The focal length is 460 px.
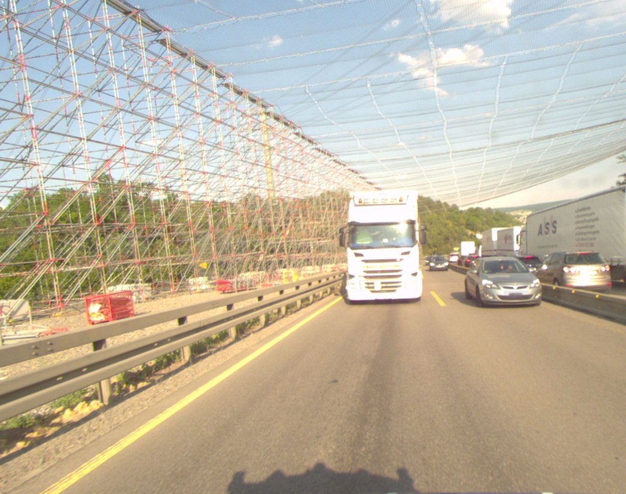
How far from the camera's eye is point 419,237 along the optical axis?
15568 millimetres

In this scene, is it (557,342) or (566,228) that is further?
(566,228)

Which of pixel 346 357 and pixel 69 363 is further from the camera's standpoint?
pixel 346 357

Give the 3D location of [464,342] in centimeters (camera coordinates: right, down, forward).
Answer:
(287, 180, 822)

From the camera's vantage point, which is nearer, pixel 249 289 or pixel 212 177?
pixel 249 289

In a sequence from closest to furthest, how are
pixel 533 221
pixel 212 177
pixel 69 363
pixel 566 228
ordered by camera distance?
pixel 69 363 → pixel 566 228 → pixel 533 221 → pixel 212 177

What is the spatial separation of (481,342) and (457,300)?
7.89m

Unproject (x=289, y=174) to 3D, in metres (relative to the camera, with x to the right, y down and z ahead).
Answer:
(-1.89, -7.24, 47.85)

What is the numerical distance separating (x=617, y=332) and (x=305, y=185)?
46.0 meters

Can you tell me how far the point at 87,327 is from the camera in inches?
674

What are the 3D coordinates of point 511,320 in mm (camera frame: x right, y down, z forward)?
(4869, 1779, 10513)

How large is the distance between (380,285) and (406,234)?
12.3 feet

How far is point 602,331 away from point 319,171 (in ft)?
202

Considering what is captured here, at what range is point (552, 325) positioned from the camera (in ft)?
31.1

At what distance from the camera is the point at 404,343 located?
27.9ft

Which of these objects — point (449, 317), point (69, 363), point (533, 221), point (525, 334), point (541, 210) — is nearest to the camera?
point (69, 363)

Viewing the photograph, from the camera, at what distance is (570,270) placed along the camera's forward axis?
1346 centimetres

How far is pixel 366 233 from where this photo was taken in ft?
51.7

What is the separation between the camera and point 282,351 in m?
8.54

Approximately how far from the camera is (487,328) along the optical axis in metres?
9.66

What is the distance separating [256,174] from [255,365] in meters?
34.2

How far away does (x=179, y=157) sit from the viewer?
37.2 metres

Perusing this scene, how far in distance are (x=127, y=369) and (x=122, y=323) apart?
1229 centimetres
